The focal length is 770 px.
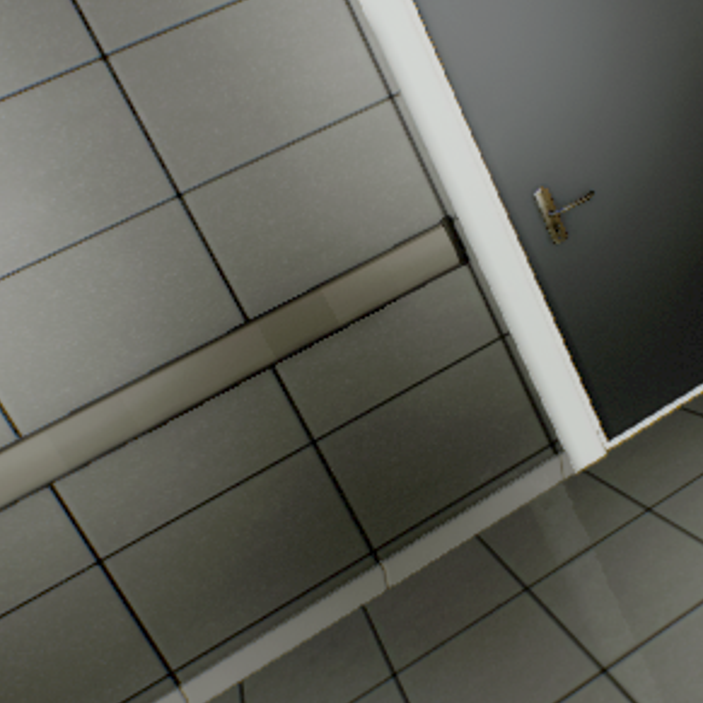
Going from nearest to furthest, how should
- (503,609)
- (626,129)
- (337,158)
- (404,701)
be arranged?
(404,701), (503,609), (337,158), (626,129)

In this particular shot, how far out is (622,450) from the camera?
119 inches

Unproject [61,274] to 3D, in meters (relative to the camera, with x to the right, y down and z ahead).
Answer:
(-0.93, -0.26, 2.61)

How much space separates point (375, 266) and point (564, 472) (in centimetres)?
113

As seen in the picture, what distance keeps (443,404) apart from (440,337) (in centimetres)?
26

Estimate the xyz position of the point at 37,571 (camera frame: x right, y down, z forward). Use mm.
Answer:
(-1028, 723, 2735)

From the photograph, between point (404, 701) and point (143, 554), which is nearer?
point (404, 701)

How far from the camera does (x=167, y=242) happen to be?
2652 millimetres

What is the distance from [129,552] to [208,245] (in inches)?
42.8

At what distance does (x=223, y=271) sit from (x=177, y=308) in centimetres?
20

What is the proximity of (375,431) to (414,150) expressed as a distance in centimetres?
104

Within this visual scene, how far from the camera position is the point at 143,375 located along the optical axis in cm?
265

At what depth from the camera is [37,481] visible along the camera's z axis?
2640mm

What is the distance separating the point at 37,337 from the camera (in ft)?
8.60

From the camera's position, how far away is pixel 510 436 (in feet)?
9.84

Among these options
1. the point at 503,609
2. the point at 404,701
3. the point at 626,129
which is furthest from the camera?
the point at 626,129

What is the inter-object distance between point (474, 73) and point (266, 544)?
1869mm

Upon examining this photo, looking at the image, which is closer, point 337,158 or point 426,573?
point 337,158

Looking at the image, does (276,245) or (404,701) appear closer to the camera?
(404,701)

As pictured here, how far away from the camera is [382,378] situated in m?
2.86

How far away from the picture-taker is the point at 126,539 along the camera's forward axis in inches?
109

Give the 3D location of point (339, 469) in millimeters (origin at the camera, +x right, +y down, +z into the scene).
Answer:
(-31, 428, 2885)

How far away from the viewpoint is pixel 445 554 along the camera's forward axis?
2.98 metres
